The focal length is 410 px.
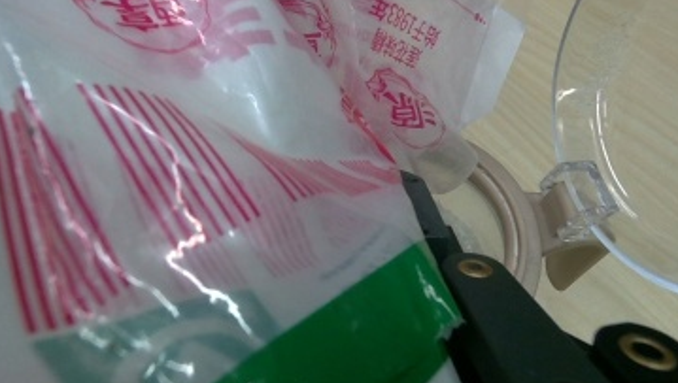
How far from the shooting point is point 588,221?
0.354ft

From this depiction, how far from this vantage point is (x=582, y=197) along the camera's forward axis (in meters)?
0.109

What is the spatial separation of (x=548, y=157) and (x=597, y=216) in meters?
0.142

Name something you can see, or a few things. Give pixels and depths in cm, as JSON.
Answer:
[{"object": "open lid", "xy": [665, 129], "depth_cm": 23.7}]

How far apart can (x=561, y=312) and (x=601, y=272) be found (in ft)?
0.100

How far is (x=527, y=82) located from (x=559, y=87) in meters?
0.172

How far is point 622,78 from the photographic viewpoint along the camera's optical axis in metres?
0.258

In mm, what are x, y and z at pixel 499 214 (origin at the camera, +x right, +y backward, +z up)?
(45, -115, -6)

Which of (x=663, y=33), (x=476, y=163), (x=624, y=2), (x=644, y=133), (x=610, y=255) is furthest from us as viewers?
(x=663, y=33)

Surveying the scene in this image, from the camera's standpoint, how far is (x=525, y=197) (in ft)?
0.382

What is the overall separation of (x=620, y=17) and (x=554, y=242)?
0.063 m

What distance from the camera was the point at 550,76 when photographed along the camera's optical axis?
0.264 m

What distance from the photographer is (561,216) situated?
0.383 feet

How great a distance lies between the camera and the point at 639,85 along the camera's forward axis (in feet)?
0.832

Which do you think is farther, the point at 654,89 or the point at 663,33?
the point at 663,33

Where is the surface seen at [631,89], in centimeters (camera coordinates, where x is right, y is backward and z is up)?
(18.6, -25.3, 6.5)

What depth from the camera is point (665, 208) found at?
21.5 cm
